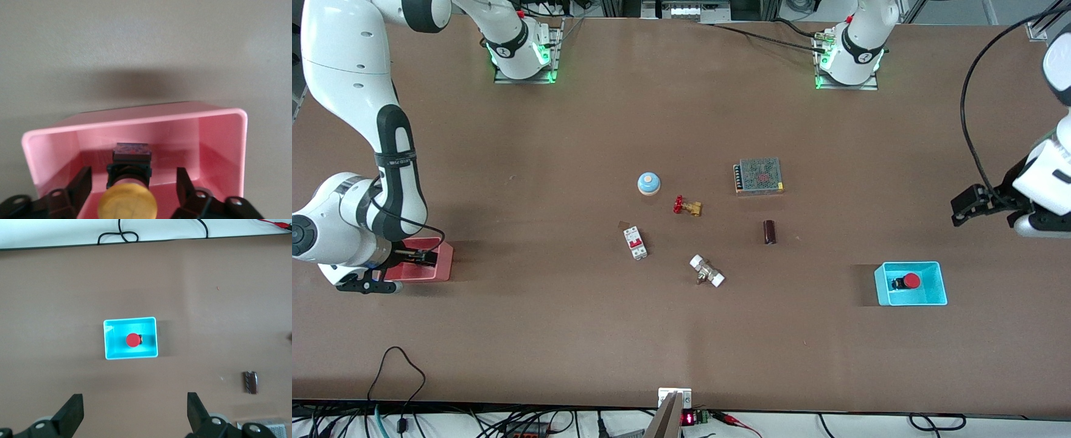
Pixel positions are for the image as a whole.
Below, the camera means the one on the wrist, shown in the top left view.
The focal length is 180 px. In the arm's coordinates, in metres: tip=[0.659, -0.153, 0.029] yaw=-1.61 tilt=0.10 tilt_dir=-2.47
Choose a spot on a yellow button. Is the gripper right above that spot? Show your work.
Yellow button: at (127, 203)
Spot straight below the gripper: (135, 159)
Gap right in the image ~ -0.005 m
Gap up in the image ~ 0.014 m (measured in the arm's xy plane; from this camera angle, the point appears below the landing spot)
Image right, in the arm's axes = (cos(yaw), sin(yaw)) = (cos(-1.61), sin(-1.61)) = (-0.039, -0.999)
Image up, in the arm's axes = (-sin(yaw), cos(yaw)) = (0.999, -0.039)
Move = gap right * image right + gap up * image up = -0.005 * (-0.039, -0.999) + 0.014 * (0.999, -0.039) = (0.014, 0.004) m
Goal = tip + move = (0.659, -0.153) + (0.014, 0.004) = (0.673, -0.149) m
Length of the move = sqrt(0.014**2 + 0.004**2) = 0.015 m
Lined up (within 0.02 m)? 0.015 < 0.02, so yes
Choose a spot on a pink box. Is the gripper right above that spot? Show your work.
Pink box: at (219, 145)
Spot straight below the gripper: (135, 159)
Gap right in the image ~ 0.077 m
Gap up in the image ~ 0.027 m
Image right, in the arm's axes = (cos(yaw), sin(yaw)) = (cos(-1.61), sin(-1.61)) = (-0.039, -0.999)
Image up, in the arm's axes = (-sin(yaw), cos(yaw)) = (0.999, -0.039)
Move = gap right * image right + gap up * image up = 0.077 * (-0.039, -0.999) + 0.027 * (0.999, -0.039) = (0.024, -0.078) m
Goal = tip + move = (0.659, -0.153) + (0.024, -0.078) = (0.683, -0.231) m
Length of the move = sqrt(0.024**2 + (-0.078)**2) = 0.082 m
Lined up (within 0.02 m)? 0.082 >= 0.02, so no
